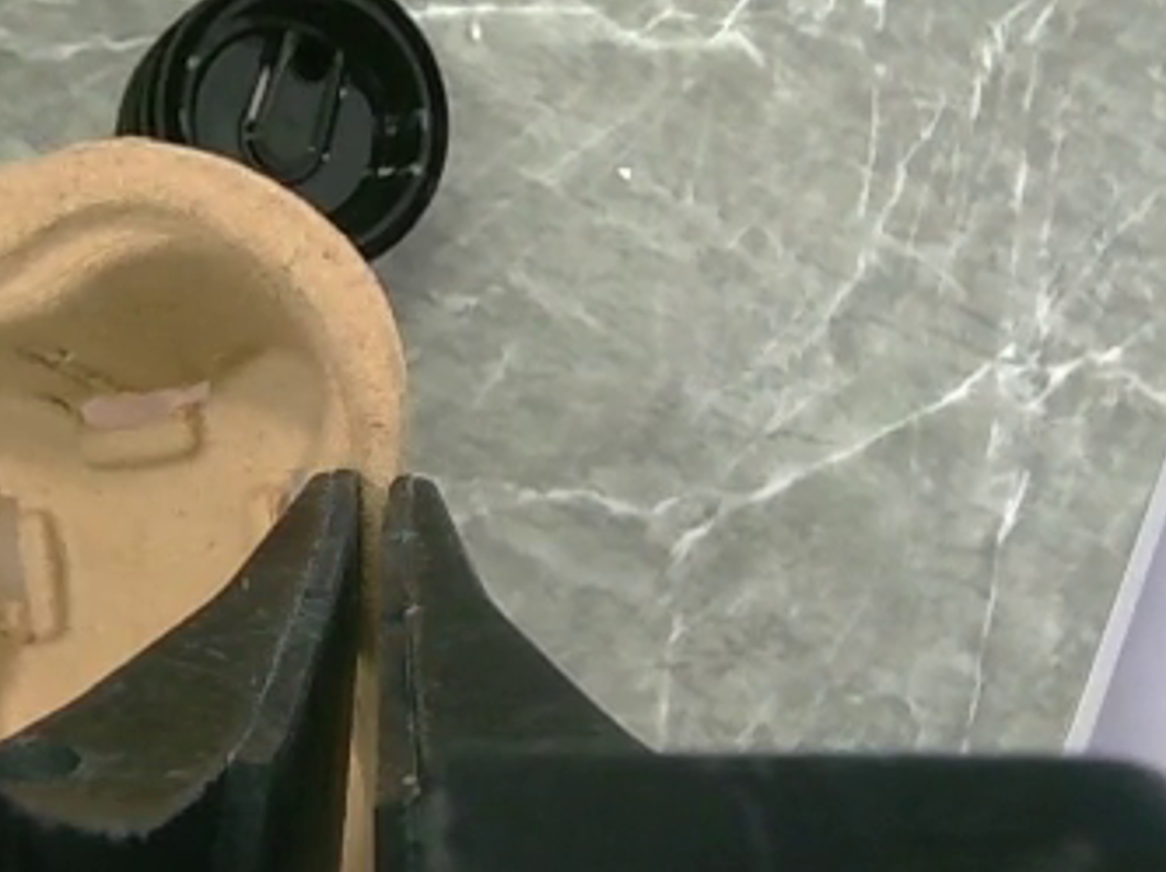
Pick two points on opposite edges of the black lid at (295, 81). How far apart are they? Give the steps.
Physical size ≈ 8.9 cm
Edges: (176, 22), (446, 156)
Size in the image = sqrt((446 - 176)^2 + (156 - 22)^2) = 301 px
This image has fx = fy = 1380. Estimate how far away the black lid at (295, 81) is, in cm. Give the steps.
Depth = focal length * physical size / size in the image = 1380 * 8.9 / 301 = 40.8 cm
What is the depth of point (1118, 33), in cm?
60.1
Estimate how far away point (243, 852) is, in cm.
5.4
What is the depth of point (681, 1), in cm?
53.8
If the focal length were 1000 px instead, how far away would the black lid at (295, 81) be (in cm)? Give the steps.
Depth = focal length * physical size / size in the image = 1000 * 8.9 / 301 = 29.6 cm
